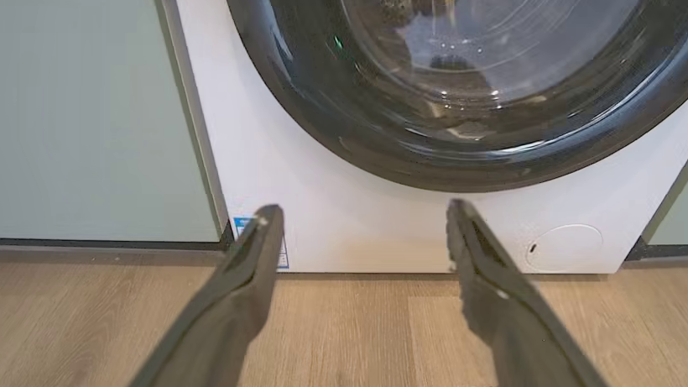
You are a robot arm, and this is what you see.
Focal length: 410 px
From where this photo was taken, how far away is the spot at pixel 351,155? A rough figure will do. approx. 18 inches
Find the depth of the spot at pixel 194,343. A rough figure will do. approx. 3 inches
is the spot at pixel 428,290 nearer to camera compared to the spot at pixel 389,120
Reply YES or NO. NO
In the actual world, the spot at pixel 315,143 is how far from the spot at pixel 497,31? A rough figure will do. approx. 9 inches
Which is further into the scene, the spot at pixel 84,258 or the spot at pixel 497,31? the spot at pixel 84,258
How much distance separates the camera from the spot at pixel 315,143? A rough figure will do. approx. 19 inches
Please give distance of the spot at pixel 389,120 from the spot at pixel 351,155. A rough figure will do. approx. 2 inches
